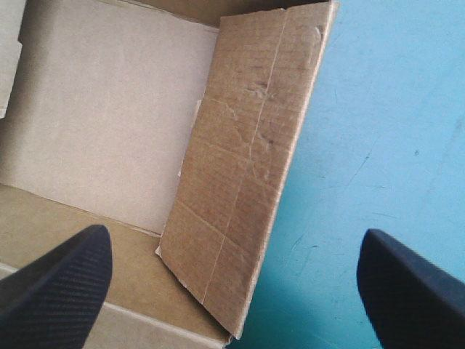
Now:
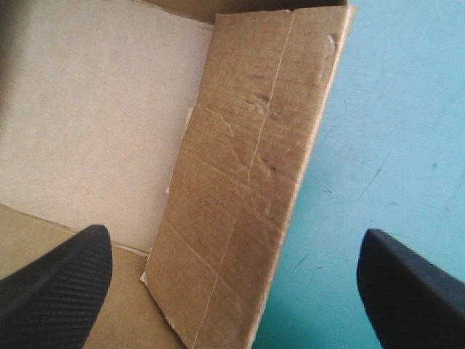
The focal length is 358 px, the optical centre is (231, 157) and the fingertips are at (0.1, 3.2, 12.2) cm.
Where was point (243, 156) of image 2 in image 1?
[245, 135]
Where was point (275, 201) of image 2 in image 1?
[272, 167]
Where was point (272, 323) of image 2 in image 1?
[273, 297]
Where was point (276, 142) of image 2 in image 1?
[273, 119]
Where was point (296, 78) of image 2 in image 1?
[289, 65]
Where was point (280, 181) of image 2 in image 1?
[276, 151]
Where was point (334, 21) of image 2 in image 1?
[320, 15]
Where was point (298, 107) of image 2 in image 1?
[291, 89]
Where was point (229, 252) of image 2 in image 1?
[234, 216]
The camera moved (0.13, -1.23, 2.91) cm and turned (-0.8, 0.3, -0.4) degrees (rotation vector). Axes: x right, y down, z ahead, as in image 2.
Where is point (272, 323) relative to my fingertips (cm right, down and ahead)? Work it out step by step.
Match in image 1: (273, 297)
Lens distortion: small
Corrected for the turn = (273, 297) rotated by (0.8, -0.3, 0.4) degrees = (270, 291)
Shift in y = 291 − 323 = -32 px
Pixels from centre = 291 − 157 = 134 px
Depth = (focal length × move down − pixels from centre × move ahead) ÷ shift = (358 × (-1.23) − 134 × 2.91) ÷ (-32) = (-440.34 − 389.94) ÷ (-32) = -830.28 ÷ (-32) = 25.9 cm
Right of the camera = (x − centre x) × depth ÷ focal length = (272 − 231) × 25.9 ÷ 358 = 3.0 cm
Down from the camera = (y − centre y) × depth ÷ focal length = (323 − 157) × 25.9 ÷ 358 = 12.0 cm
From the fingertips = (right, down, depth) − fingertips = (3.0, 12.0, 25.9) − (0.1, 3.2, 12.2) = (2.9, 8.8, 13.7) cm
Between the fingers? no
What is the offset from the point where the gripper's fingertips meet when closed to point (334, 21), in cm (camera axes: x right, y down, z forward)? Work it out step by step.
Match in image 1: (320, 15)
Lens distortion: small
Corrected for the turn = (320, 15) rotated by (0.8, -0.3, 0.4) degrees = (320, 10)
Shift in x = 320 − 334 = -14 px
Pixels from centre = 320 − 231 = 89 px
Depth = (focal length × move right − pixels from centre × move ahead) ÷ shift = (358 × 0.13 − 89 × 2.91) ÷ (-14) = (46.54 − 258.99) ÷ (-14) = -212.45 ÷ (-14) = 15.2 cm
Right of the camera = (x − centre x) × depth ÷ focal length = (334 − 231) × 15.2 ÷ 358 = 4.4 cm
Down from the camera = (y − centre y) × depth ÷ focal length = (21 − 157) × 15.2 ÷ 358 = -5.8 cm
From the fingertips = (right, down, depth) − fingertips = (4.4, -5.8, 15.2) − (0.1, 3.2, 12.2) = (4.3, -9.0, 3.0) cm
Between the fingers? no
